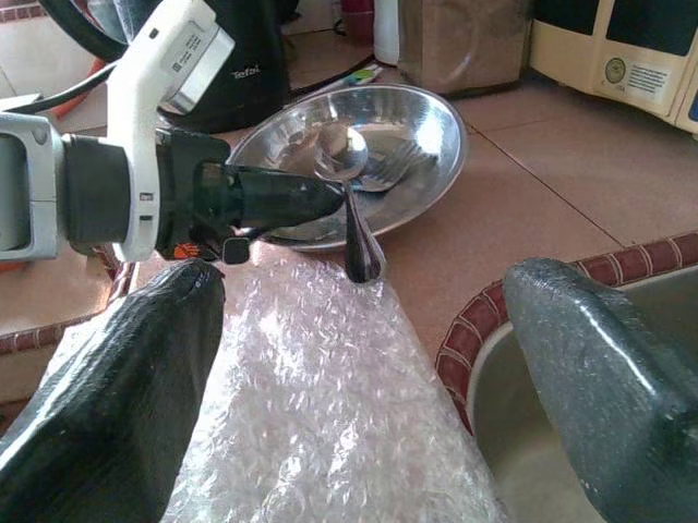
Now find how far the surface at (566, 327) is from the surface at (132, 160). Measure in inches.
approximately 7.0 inches
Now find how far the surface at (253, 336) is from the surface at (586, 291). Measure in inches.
approximately 5.6 inches
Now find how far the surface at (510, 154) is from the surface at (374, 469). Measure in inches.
approximately 11.4 inches
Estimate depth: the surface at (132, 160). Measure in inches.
approximately 7.2 inches
